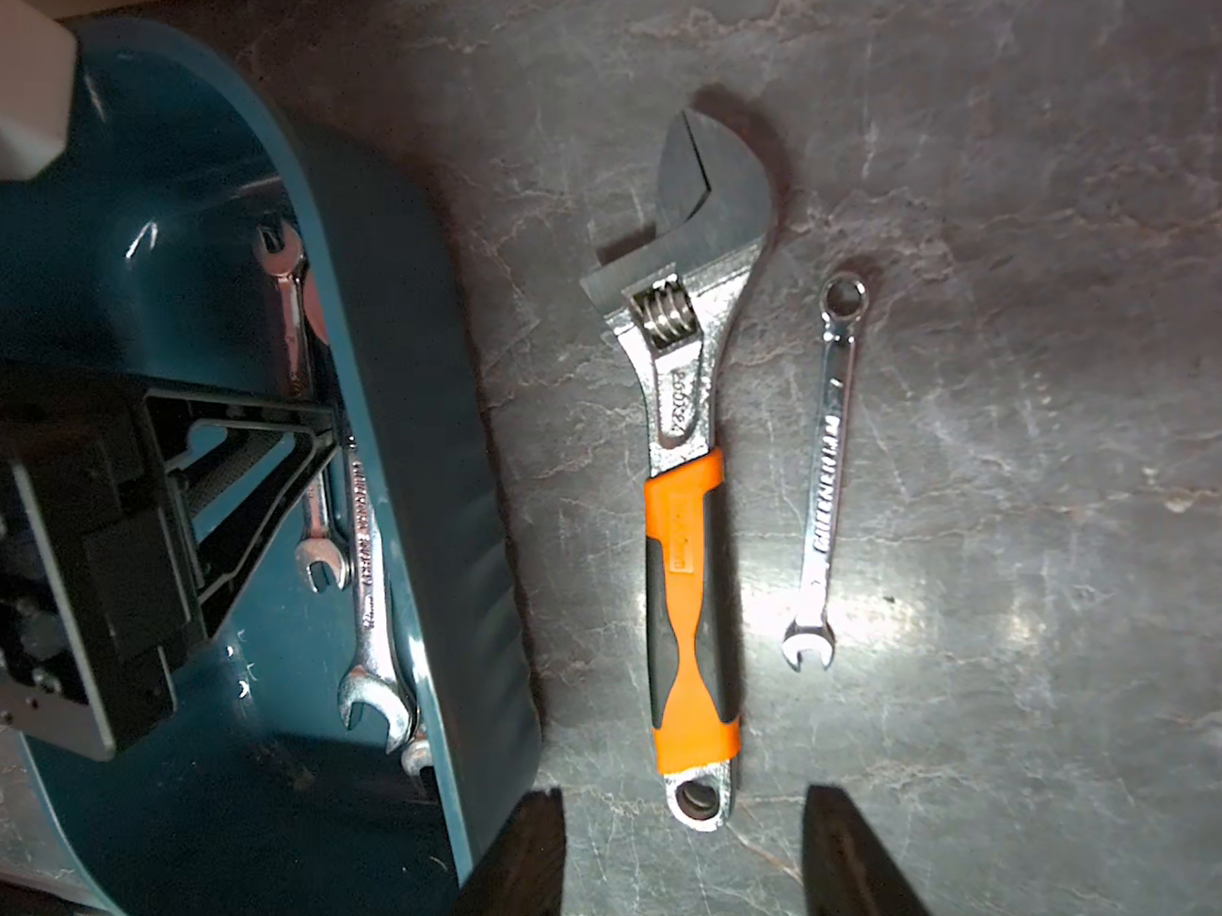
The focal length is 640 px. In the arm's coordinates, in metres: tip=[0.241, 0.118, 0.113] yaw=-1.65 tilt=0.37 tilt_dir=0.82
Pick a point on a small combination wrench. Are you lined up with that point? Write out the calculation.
Small combination wrench: pixel (808, 641)
Spot straight below the gripper: (779, 565)
Error right in the picture ≈ 0.010 m
Error up in the picture ≈ -0.021 m
Picture right, in the arm's axes = (cos(yaw), sin(yaw)) = (cos(-1.65), sin(-1.65)) = (-0.079, -0.997)
Picture up, in the arm's axes = (-sin(yaw), cos(yaw)) = (0.997, -0.079)
Move = error right × picture right + error up × picture up = 0.010 × (-0.079, -0.997) + (-0.021) × (0.997, -0.079) = (-0.022, -0.008) m
Goal = tip + move = (0.241, 0.118) + (-0.022, -0.008) = (0.219, 0.110) m
Length of the move = √((-0.022)² + (-0.008)²) = 0.023 m
Lined up (within 0.02 m)? 0.023 ≥ 0.02, so no
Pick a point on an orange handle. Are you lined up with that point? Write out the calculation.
Orange handle: pixel (695, 697)
Spot straight below the gripper: (779, 565)
Error right in the picture ≈ -0.023 m
Error up in the picture ≈ -0.038 m
Picture right, in the arm's axes = (cos(yaw), sin(yaw)) = (cos(-1.65), sin(-1.65)) = (-0.079, -0.997)
Picture up, in the arm's axes = (-sin(yaw), cos(yaw)) = (0.997, -0.079)
Move = error right × picture right + error up × picture up = -0.023 × (-0.079, -0.997) + (-0.038) × (0.997, -0.079) = (-0.036, 0.026) m
Goal = tip + move = (0.241, 0.118) + (-0.036, 0.026) = (0.205, 0.144) m
Length of the move = √((-0.036)² + 0.026²) = 0.044 m
Lined up (within 0.02 m)? 0.044 ≥ 0.02, so no
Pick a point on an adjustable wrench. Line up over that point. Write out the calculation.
Adjustable wrench: pixel (669, 293)
Spot straight below the gripper: (779, 565)
Error right in the picture ≈ -0.031 m
Error up in the picture ≈ 0.075 m
Picture right, in the arm's axes = (cos(yaw), sin(yaw)) = (cos(-1.65), sin(-1.65)) = (-0.079, -0.997)
Picture up, in the arm's axes = (-sin(yaw), cos(yaw)) = (0.997, -0.079)
Move = error right × picture right + error up × picture up = -0.031 × (-0.079, -0.997) + 0.075 × (0.997, -0.079) = (0.077, 0.025) m
Goal = tip + move = (0.241, 0.118) + (0.077, 0.025) = (0.318, 0.143) m
Length of the move = √(0.077² + 0.025²) = 0.081 m
Lined up before moving (within 0.02 m)? 0.081 ≥ 0.02, so no
